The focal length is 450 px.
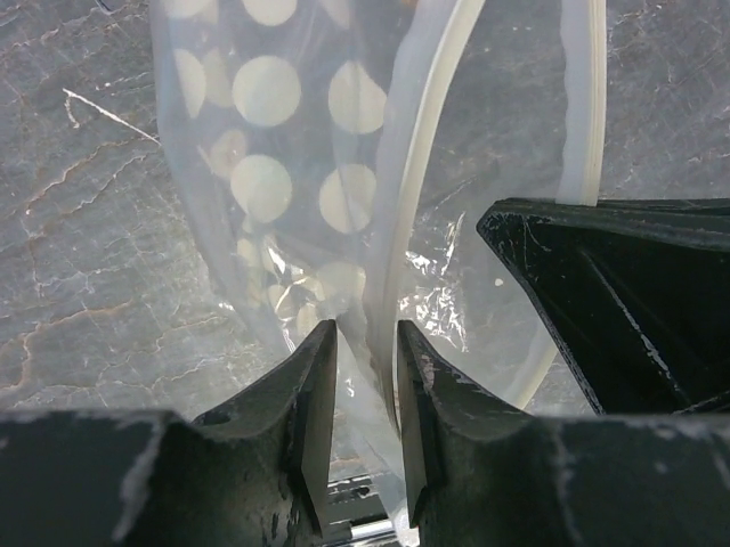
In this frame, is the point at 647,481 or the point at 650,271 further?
the point at 650,271

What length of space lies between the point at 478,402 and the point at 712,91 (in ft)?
1.380

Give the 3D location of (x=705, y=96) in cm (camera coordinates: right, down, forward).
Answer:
(27.5, -14.5, 36.3)

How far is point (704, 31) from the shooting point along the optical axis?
35.1cm

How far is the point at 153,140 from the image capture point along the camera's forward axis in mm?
306

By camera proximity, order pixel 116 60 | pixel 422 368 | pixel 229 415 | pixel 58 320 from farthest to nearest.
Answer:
pixel 58 320 > pixel 116 60 > pixel 422 368 > pixel 229 415

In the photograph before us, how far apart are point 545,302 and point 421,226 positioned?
212 millimetres

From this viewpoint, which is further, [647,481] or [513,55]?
[513,55]

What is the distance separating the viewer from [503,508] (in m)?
0.042

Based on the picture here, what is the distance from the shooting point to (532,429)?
3.4 centimetres

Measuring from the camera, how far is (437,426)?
6.7cm

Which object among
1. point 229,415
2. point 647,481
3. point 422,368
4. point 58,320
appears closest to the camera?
point 647,481

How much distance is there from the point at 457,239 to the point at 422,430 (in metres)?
0.291

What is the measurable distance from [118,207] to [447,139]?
0.244 m

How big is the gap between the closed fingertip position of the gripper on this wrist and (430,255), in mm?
212

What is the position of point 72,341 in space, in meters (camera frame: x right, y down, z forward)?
(-0.220, 0.050, 0.323)

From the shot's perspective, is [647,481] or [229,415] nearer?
[647,481]

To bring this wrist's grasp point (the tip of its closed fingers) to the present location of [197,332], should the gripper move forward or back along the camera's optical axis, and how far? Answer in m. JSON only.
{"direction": "forward", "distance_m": 0.187}

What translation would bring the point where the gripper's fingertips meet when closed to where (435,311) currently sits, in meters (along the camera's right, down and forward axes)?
(0.054, 0.013, 0.214)

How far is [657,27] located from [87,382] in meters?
0.517

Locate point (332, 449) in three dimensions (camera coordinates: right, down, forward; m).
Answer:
(-0.033, 0.148, 0.372)

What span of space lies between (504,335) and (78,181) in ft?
1.125

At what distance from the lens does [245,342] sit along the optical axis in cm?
34.3

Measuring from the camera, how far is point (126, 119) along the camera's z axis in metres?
0.301

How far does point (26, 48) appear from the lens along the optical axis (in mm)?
284

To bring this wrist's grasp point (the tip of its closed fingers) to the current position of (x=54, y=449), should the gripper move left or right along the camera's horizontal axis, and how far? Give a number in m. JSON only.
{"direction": "left", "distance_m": 0.021}

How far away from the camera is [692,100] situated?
36.1 cm
